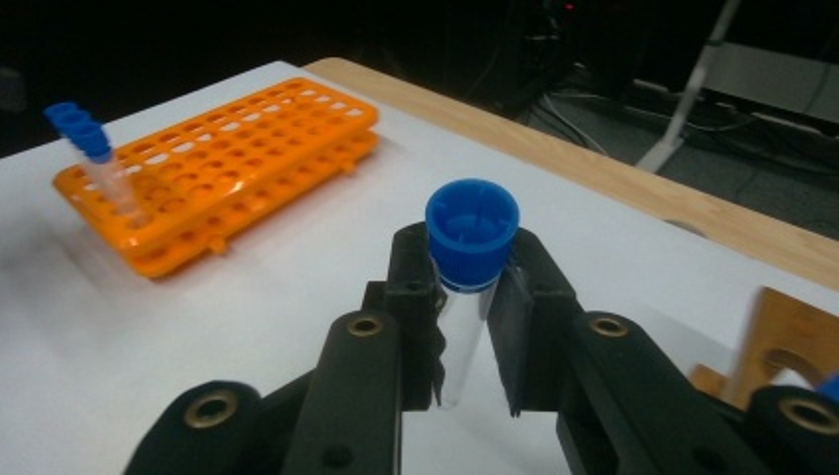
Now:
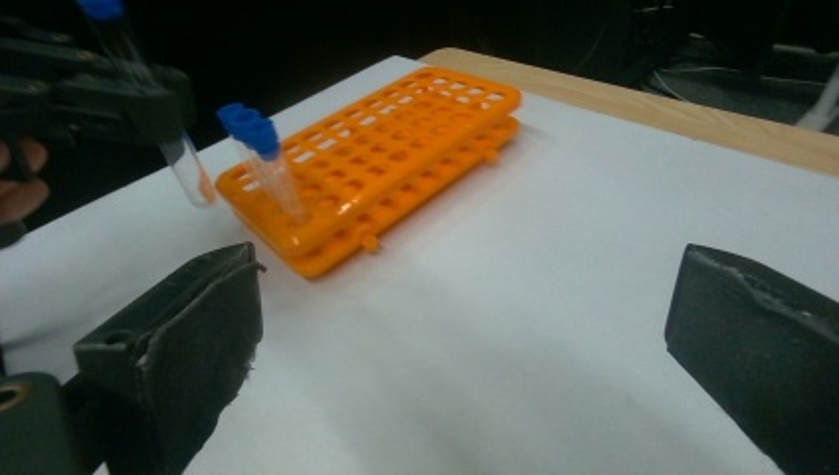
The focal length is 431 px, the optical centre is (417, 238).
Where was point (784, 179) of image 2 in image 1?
[584, 200]
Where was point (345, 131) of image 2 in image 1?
[205, 135]
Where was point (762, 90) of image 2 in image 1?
[628, 118]
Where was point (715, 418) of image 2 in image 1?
[490, 396]
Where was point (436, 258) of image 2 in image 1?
[283, 261]
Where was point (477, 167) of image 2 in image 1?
[336, 176]
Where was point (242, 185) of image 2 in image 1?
[83, 184]
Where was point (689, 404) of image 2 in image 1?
[473, 386]
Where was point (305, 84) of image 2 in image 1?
[198, 75]
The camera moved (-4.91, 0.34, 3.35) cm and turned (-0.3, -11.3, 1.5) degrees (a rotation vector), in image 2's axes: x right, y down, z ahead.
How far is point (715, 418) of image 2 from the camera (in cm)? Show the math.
In image 1: (490, 396)
Lens distortion: small
With the camera's turn undone = (490, 396) rotated by (0.3, 11.3, -1.5) degrees = (586, 399)
Parallax in x = 586 − 715 = -129 px
Pixels from centre = 586 − 417 = 169 px
Depth = (focal length × move right − pixels from centre × move ahead) ÷ parallax = (431 × (-4.91) − 169 × 3.35) ÷ (-129) = (-2116.21 − 566.15) ÷ (-129) = -2682.36 ÷ (-129) = 20.8 cm
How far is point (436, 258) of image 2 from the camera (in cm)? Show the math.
In image 1: (283, 261)
Lens distortion: small
With the camera's turn undone = (283, 261) rotated by (0.3, 11.3, -1.5) degrees = (373, 260)
Parallax in x = 373 − 436 = -63 px
Pixels from centre = 373 − 417 = -44 px
Depth = (focal length × move right − pixels from centre × move ahead) ÷ parallax = (431 × (-4.91) − (-44) × 3.35) ÷ (-63) = (-2116.21 − (-147.4)) ÷ (-63) = -1968.81 ÷ (-63) = 31.3 cm
